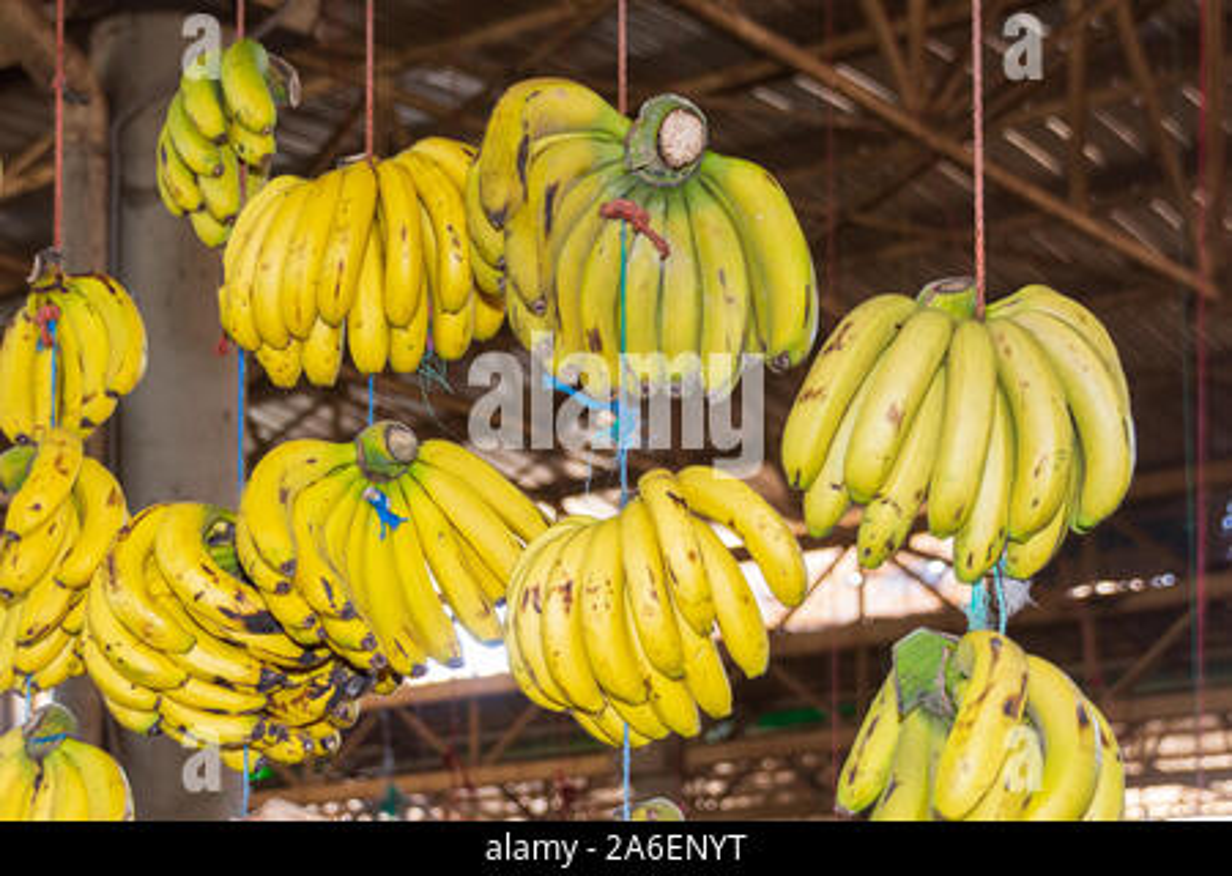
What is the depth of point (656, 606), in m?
1.917
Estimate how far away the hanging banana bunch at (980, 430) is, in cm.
184.5
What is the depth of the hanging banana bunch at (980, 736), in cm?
168.5
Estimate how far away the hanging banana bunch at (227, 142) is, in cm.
266.0
